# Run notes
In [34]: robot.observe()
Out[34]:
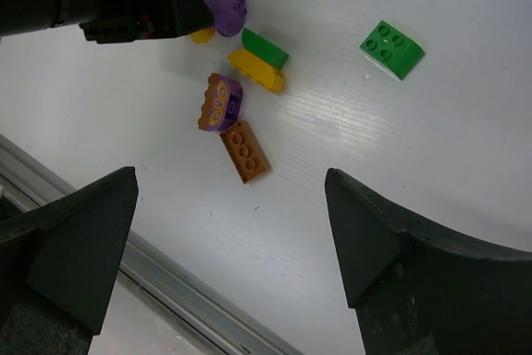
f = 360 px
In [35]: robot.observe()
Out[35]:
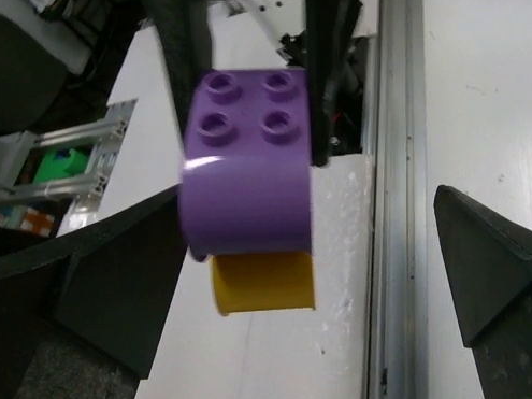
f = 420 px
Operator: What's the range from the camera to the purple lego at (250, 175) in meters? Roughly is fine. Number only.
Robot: 0.10
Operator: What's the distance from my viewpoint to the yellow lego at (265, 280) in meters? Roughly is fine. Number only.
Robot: 0.13
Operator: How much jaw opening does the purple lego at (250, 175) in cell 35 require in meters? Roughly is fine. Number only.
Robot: 0.03
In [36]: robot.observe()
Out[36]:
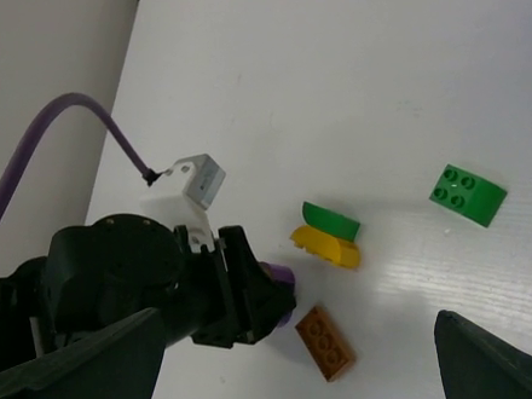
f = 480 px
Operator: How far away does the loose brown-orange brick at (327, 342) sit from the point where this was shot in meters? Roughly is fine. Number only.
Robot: 0.43
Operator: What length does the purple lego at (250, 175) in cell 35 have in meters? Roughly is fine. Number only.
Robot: 0.05
